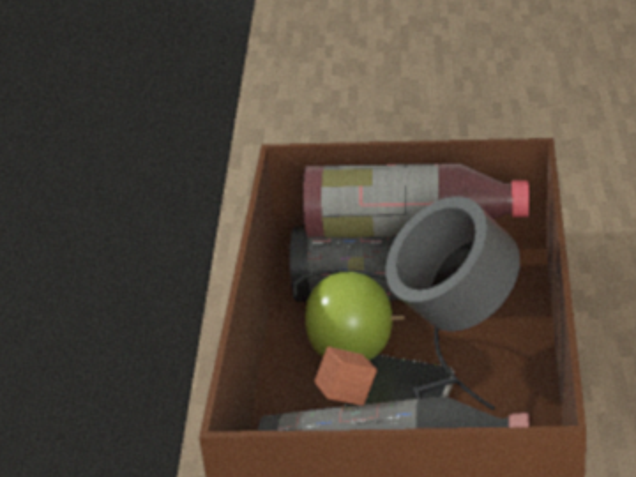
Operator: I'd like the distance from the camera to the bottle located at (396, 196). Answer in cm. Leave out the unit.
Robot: 118.3
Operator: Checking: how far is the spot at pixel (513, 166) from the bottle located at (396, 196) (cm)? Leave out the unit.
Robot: 13.5
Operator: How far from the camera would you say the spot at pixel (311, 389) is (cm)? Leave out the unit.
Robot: 117.1
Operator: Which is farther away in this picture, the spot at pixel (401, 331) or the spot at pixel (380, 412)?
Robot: spot at pixel (401, 331)
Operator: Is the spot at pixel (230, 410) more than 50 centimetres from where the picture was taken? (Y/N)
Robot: Y.
